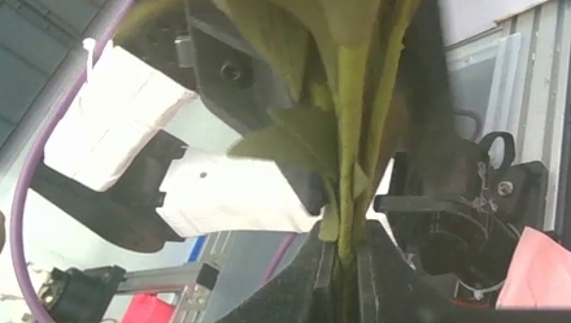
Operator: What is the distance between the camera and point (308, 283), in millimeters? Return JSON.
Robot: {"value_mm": 96}
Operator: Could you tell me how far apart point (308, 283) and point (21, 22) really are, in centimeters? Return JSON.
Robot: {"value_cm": 238.1}
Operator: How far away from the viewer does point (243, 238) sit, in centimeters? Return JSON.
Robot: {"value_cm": 82.8}
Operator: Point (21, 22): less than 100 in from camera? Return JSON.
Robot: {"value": true}
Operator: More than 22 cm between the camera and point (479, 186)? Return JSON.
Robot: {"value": true}
